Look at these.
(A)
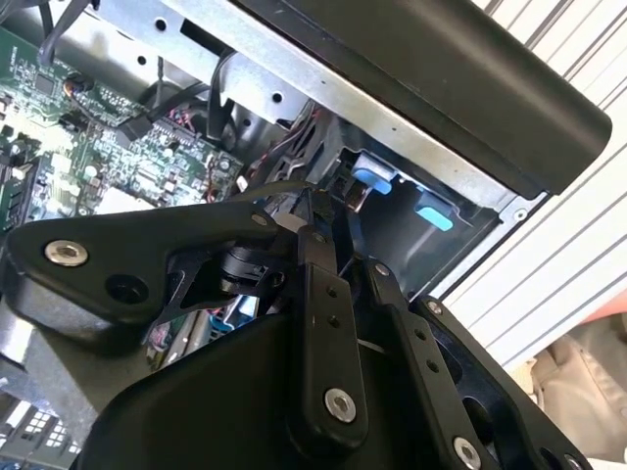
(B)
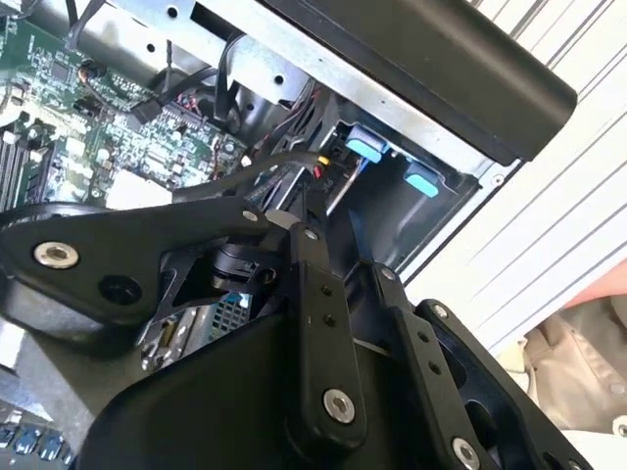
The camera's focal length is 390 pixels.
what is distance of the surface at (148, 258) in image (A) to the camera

7.6 cm.

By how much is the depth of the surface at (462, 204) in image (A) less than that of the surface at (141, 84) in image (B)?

12.9 cm.

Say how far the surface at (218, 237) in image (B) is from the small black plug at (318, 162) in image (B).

8.6 cm.

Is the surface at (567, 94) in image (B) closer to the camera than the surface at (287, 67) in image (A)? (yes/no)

No.

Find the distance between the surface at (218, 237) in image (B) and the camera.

9.8 cm.

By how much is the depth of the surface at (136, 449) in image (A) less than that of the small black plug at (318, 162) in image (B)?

12.2 cm.

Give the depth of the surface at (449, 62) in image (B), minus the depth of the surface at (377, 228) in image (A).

-9.7 cm.

